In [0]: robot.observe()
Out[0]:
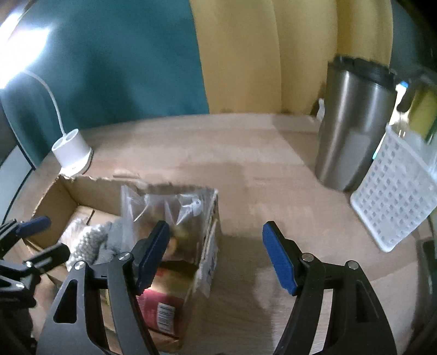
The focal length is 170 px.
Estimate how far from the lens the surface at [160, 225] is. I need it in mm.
About 108 mm.

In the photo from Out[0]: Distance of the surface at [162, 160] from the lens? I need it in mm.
272 mm or so.

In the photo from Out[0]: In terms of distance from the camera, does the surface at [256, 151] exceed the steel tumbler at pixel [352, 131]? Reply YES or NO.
YES

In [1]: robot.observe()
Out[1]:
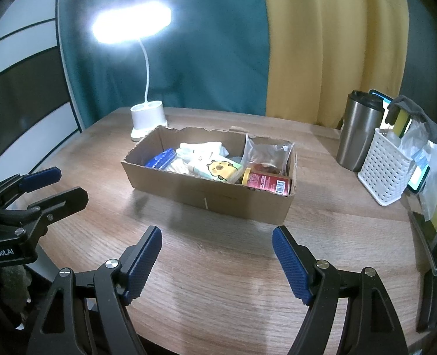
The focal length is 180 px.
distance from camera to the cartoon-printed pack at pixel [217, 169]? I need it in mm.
About 233 mm.

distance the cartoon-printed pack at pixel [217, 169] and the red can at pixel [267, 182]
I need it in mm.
About 68 mm apart.

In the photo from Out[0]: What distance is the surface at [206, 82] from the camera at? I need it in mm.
Its depth is about 303 mm.

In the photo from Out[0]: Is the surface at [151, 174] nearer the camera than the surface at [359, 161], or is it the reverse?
Going with the surface at [359, 161].

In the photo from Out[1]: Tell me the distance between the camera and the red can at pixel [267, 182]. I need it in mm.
I'd say 219 mm.

